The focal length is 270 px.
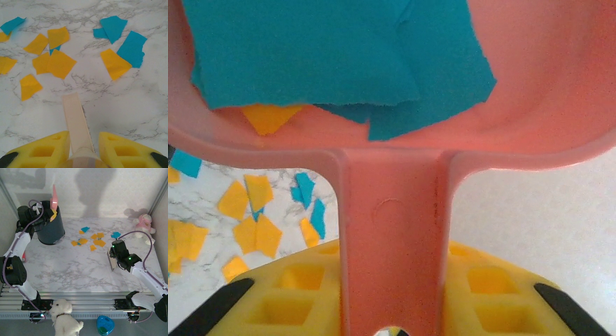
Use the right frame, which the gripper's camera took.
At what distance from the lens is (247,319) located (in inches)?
2.39

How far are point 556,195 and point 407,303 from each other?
0.804 meters

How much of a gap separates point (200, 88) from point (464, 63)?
3.15 inches

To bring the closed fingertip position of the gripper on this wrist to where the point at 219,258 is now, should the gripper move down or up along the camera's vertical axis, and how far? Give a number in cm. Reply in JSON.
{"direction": "down", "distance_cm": 10.1}

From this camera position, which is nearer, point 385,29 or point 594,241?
point 385,29

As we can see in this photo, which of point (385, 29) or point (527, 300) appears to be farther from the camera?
point (385, 29)

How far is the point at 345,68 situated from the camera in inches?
3.42

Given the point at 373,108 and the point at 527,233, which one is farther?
the point at 527,233

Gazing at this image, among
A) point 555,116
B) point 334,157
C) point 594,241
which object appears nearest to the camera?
point 334,157

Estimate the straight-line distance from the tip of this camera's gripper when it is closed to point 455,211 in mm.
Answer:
776

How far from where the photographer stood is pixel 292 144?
0.084m

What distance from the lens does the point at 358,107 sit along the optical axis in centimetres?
9.0

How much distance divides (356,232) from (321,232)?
2.023 ft

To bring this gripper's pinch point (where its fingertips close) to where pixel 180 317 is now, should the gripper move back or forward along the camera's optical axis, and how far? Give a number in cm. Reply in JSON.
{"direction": "forward", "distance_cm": 23.1}

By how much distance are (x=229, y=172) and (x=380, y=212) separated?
0.458 meters

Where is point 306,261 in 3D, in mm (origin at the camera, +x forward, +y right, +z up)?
(77, -24, -27)

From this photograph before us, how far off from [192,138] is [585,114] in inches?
3.89

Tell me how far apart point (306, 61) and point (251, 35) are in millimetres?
17

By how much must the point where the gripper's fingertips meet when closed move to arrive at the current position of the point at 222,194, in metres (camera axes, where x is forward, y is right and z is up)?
(0.325, -0.262, -0.013)

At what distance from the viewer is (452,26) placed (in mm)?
86

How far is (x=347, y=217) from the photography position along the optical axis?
0.065 metres

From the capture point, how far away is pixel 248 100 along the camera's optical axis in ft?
0.278

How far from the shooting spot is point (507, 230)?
78.1 cm

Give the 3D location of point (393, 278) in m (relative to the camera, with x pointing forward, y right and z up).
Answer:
(0.070, 0.001, -0.029)

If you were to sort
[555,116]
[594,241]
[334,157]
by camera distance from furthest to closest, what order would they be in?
[594,241]
[555,116]
[334,157]

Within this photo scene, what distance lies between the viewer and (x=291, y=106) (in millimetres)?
88

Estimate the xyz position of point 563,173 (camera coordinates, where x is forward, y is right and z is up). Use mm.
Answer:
(737, 469, -18)
